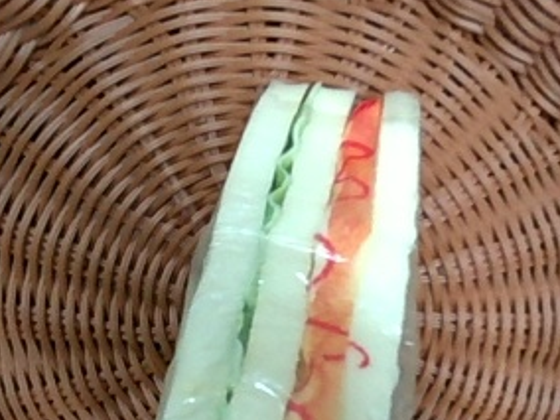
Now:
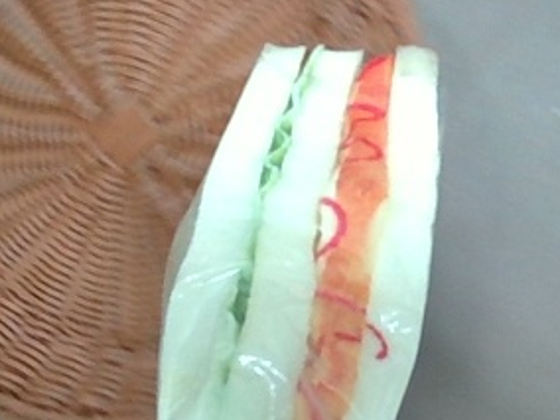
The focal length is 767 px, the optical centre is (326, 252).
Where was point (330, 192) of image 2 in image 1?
moved
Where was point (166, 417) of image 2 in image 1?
moved
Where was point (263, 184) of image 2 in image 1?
moved
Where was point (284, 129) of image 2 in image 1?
moved
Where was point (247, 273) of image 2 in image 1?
moved
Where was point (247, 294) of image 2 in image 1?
moved
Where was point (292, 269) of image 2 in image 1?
moved
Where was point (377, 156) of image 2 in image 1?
moved
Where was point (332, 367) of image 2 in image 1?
moved
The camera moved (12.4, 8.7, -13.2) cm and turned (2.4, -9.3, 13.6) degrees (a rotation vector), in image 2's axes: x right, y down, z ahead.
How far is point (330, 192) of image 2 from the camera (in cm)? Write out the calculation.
Same point in image 1: it moved, so can't triangulate
Depth: about 15.1 cm
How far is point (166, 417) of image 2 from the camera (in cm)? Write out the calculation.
Same point in image 1: it moved, so can't triangulate
Depth: about 13.0 cm
